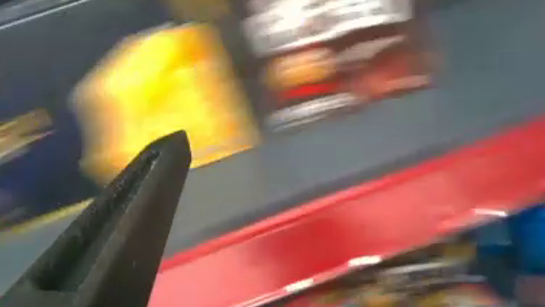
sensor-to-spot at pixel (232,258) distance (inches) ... 9
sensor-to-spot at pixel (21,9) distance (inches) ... 9
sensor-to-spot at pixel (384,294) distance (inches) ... 19
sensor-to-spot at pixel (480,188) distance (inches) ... 9
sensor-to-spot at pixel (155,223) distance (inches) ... 4
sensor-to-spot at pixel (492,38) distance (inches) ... 12
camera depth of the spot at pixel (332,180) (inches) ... 10
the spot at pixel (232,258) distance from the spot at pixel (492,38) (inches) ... 8
